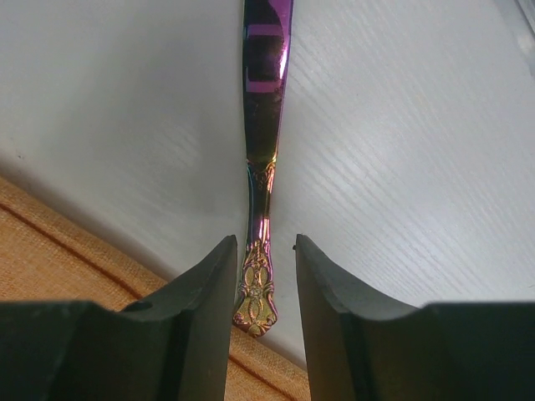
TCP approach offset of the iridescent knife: 6.6cm
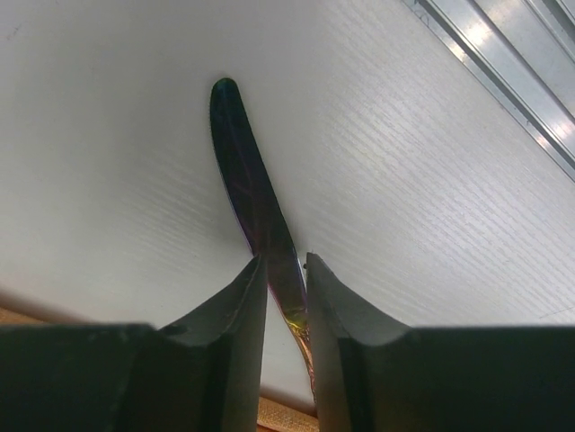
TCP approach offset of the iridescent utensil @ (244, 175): 1.5cm
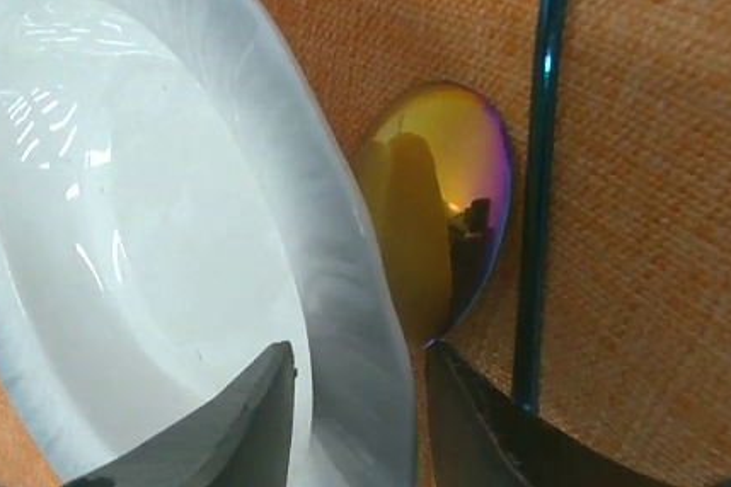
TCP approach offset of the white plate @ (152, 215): 5.9cm
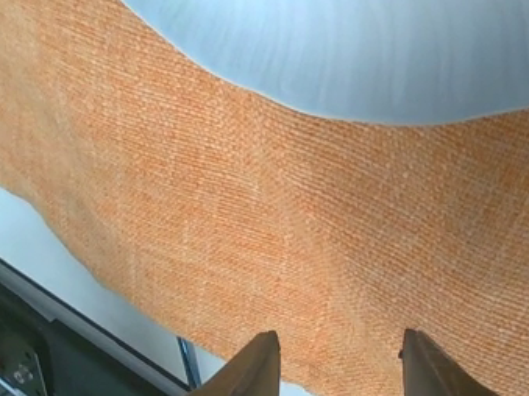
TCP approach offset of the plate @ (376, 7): 4.0cm
